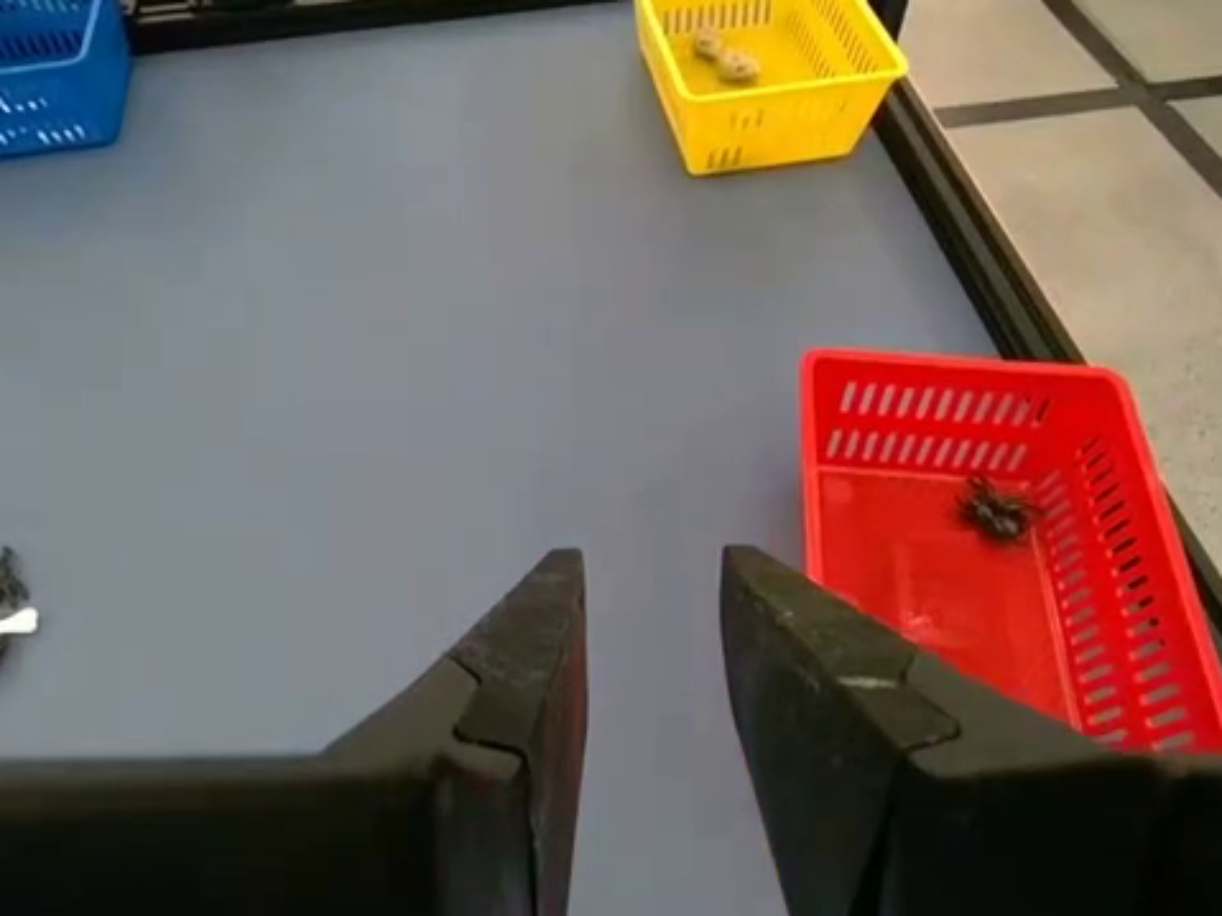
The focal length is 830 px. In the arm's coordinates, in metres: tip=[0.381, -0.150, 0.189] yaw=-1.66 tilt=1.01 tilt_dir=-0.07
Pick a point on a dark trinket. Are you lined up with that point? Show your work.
Dark trinket: pixel (998, 509)
Spot straight below the gripper: (619, 881)
Error right in the image: about 0.148 m
Error up in the image: about 0.126 m
Image right, in the arm's axes = (cos(yaw), sin(yaw)) = (cos(-1.66), sin(-1.66)) = (-0.089, -0.996)
Image up, in the arm's axes = (-sin(yaw), cos(yaw)) = (0.996, -0.089)
Move = error right * image right + error up * image up = 0.148 * (-0.089, -0.996) + 0.126 * (0.996, -0.089) = (0.112, -0.159) m
Goal = tip + move = (0.381, -0.150) + (0.112, -0.159) = (0.493, -0.309) m
Distance to move = sqrt(0.112^2 + (-0.159)^2) = 0.194 m
Lined up (within 0.02 m)? 0.194 >= 0.02, so no
